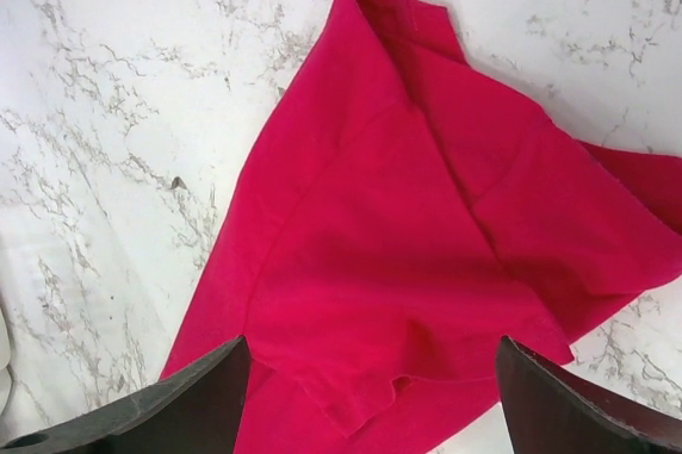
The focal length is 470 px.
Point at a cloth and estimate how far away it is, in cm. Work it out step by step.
Location: (417, 219)
Edges: (278, 105), (480, 414)
Size in pixels = sqrt((480 - 278)^2 + (414 - 105)^2) = 369 px
Physical size: about 21.3 cm
Depth = focal length * physical size / size in pixels = 470 * 21.3 / 369 = 27.1 cm
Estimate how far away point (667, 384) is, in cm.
22.0
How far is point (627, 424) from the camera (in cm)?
8.0
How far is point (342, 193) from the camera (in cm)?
27.9
